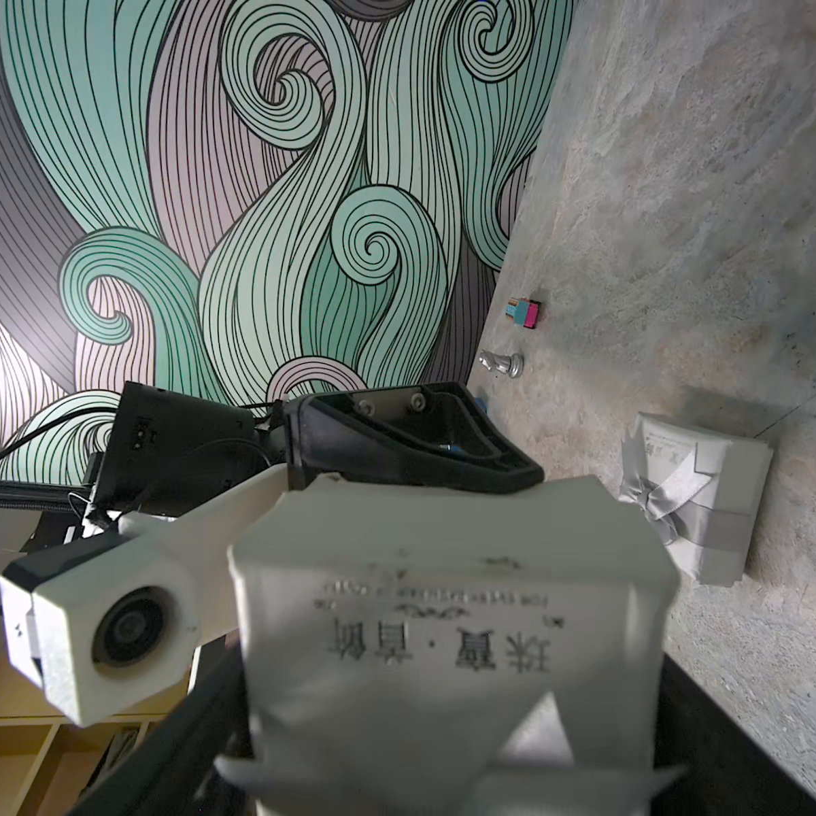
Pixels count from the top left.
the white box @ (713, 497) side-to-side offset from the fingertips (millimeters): 143 right
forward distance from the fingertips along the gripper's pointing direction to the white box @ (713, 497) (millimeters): 130
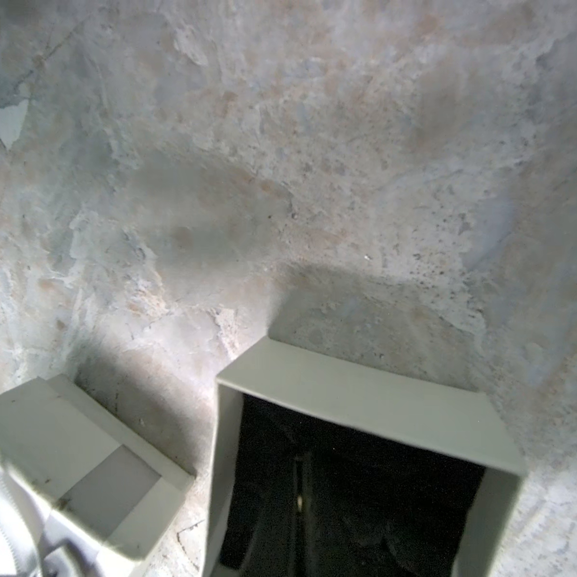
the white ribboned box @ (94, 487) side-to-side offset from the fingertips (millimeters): 67 left
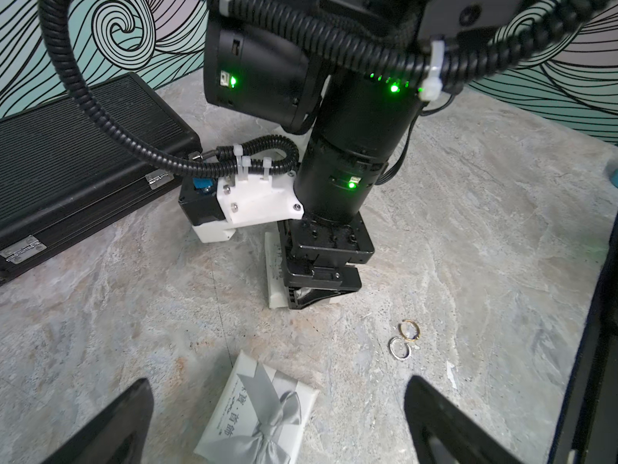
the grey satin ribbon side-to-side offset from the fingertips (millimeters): 24 left
